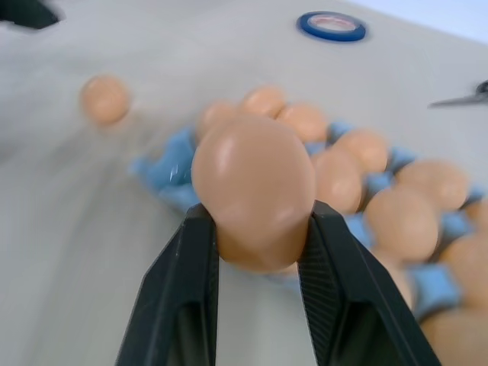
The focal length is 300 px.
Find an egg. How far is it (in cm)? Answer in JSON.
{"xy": [253, 175], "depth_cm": 7.9}
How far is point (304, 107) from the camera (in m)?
0.239
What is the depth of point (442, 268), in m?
0.154
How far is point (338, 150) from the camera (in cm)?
19.6
